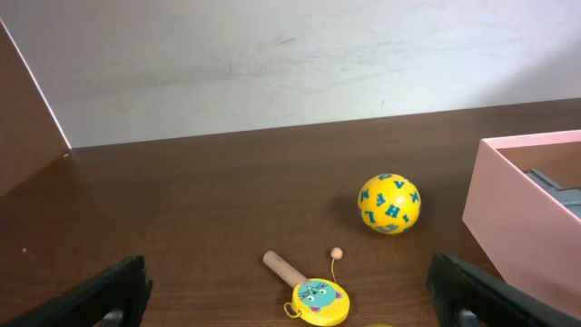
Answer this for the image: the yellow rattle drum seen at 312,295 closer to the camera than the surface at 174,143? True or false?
True
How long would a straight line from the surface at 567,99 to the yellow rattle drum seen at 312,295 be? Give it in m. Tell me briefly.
0.685 m or so.
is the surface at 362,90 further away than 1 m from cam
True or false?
False
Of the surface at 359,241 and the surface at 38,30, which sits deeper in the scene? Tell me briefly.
The surface at 38,30, it's more distant.
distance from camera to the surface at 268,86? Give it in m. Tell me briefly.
The depth is 0.608 m.
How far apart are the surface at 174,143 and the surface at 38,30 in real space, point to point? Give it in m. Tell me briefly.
My estimate is 0.332 m.
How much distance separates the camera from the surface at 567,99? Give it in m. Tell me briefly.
Maybe 0.595 m.
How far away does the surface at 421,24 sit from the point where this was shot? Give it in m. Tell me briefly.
The surface at 421,24 sits about 0.546 m away.
